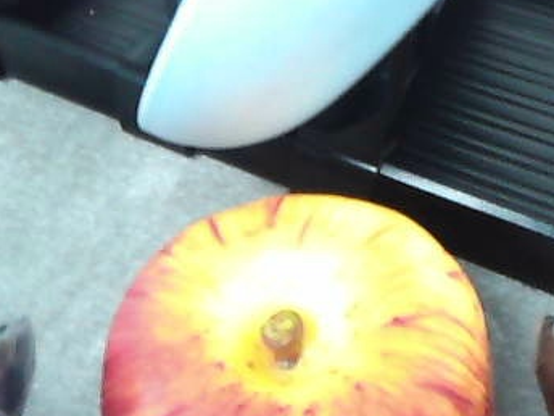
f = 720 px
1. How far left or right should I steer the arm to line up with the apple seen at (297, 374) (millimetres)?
right by 1 millimetre
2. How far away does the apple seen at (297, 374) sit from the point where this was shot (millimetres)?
about 105 millimetres
